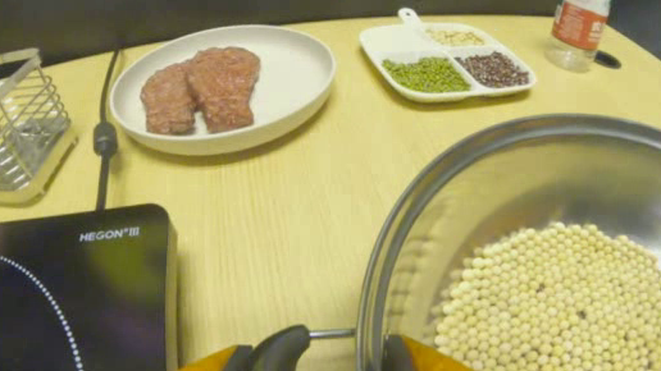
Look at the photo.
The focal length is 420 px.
Between the induction cooktop located at x=3, y=317 and the pot located at x=580, y=169, which is nearer the lens? Reply in plain English. Of the pot located at x=580, y=169 and the induction cooktop located at x=3, y=317, nearest the camera position is the induction cooktop.
How far is the table located at x=285, y=216 from where the picture was taken? Roughly is fine. Reply in plain English. The camera depth at the table located at x=285, y=216 is 26 cm.
What depth does the camera see the spot at x=472, y=211 at? Roughly is fine. Reply in plain English. The distance between the lens and the spot at x=472, y=211 is 20 cm.
what is distance of the spot at x=410, y=140 to the camera
Roughly is fine. Reply in plain English. The estimated depth of the spot at x=410, y=140 from the camera is 32 cm.
